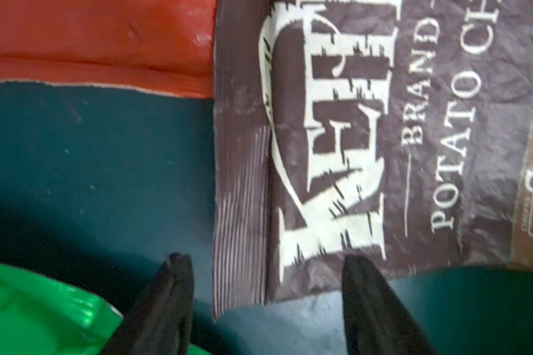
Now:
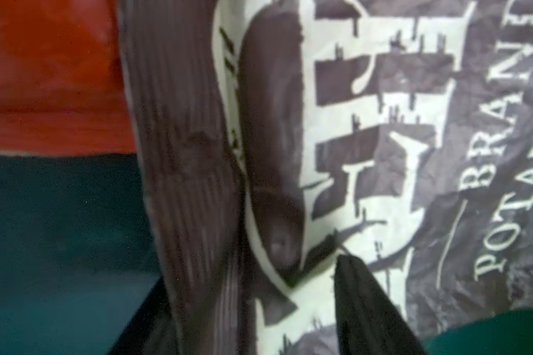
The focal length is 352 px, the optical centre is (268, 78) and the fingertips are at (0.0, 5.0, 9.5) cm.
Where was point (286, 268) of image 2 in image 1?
[298, 187]
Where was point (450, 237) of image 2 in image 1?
[407, 190]
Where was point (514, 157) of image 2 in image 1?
[434, 124]
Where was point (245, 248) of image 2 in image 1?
[272, 166]
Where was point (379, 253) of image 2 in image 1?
[360, 194]
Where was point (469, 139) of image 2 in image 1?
[403, 108]
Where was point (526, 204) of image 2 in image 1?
[457, 168]
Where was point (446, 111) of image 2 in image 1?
[388, 91]
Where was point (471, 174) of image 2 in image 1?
[408, 132]
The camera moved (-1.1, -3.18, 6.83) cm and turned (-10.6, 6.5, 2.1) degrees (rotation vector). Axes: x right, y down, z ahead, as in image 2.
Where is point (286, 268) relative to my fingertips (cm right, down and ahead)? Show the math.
In image 1: (298, 187)
Lens distortion: small
Without the rotation = (298, 187) rotated by (10.6, -6.5, -2.1) degrees = (260, 118)
Parallax in y = 118 - 268 = -150 px
Pixels from centre = 118 - 78 = 40 px
Depth = (focal length × move down - pixels from centre × move ahead) / parallax = (352 × (-3.18) - 40 × 6.83) / (-150) = (-1119.36 - 273.2) / (-150) = -1392.56 / (-150) = 9.3 cm
Right of the camera ≈ 0.5 cm
Down from the camera ≈ 4.7 cm
From the fingertips = (right, down, depth) - fingertips = (0.5, 4.7, 9.3) - (0.0, 5.0, 9.5) = (0.5, -0.3, -0.2) cm
Would the fingertips close on that exact spot? yes
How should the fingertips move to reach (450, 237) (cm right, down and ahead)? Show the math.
In image 1: (407, 190)
Lens distortion: small
Without the rotation = (407, 190) rotated by (10.6, -6.5, -2.1) degrees = (361, 115)
Parallax in y = 115 - 237 = -122 px
Pixels from centre = 115 - 78 = 37 px
Depth = (focal length × move down - pixels from centre × move ahead) / parallax = (352 × (-3.18) - 37 × 6.83) / (-122) = (-1119.36 - 252.71) / (-122) = -1372.07 / (-122) = 11.2 cm
Right of the camera ≈ 5.8 cm
Down from the camera ≈ 4.8 cm
From the fingertips = (right, down, depth) - fingertips = (5.8, 4.8, 11.2) - (0.0, 5.0, 9.5) = (5.8, -0.2, 1.7) cm
Would the fingertips close on that exact spot? no
